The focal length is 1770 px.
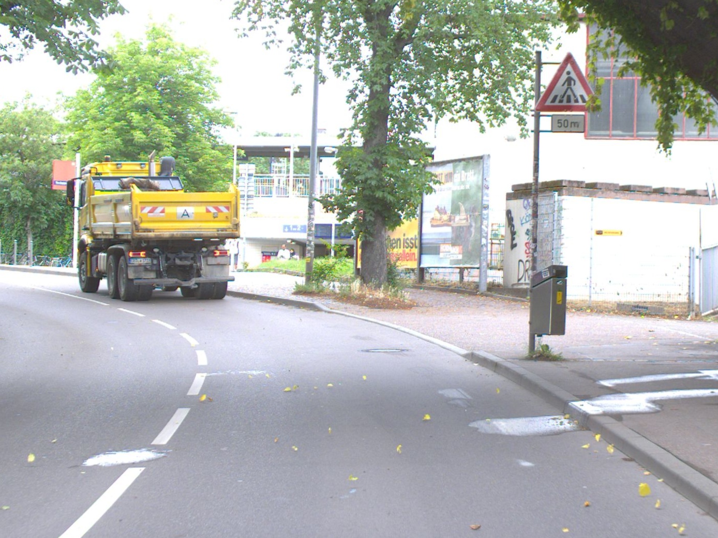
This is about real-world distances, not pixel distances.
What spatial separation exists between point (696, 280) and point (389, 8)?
9685mm

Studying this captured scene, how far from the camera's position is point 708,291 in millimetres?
36929

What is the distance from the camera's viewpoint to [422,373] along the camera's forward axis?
2123 cm

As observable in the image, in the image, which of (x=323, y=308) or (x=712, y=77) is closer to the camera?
(x=712, y=77)

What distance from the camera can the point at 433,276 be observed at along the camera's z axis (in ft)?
150

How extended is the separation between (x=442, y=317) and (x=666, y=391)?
16.4 meters

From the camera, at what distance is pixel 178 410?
1684cm

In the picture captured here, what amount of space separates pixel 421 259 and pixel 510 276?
4.37m

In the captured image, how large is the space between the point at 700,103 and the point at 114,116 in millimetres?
54120

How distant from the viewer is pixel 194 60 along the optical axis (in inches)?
2908

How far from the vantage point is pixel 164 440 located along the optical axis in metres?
14.4

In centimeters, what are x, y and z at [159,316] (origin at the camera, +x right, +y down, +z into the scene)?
(-405, 96, 3606)

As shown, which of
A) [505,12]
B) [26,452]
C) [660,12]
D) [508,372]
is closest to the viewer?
[26,452]

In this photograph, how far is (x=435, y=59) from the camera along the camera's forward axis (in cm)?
3744

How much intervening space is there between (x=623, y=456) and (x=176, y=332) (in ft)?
60.6

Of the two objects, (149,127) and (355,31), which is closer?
(355,31)

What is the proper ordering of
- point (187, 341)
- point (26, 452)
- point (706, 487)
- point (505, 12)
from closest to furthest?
point (706, 487) → point (26, 452) → point (187, 341) → point (505, 12)

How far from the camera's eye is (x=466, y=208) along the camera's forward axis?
4338cm

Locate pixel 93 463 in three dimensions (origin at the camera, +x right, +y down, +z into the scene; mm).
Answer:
(-1922, 1403, 12859)

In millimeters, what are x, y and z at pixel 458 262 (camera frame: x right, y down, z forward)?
(2454, -158, 43787)

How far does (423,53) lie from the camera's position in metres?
38.1

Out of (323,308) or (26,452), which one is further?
(323,308)

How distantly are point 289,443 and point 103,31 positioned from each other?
19027 millimetres
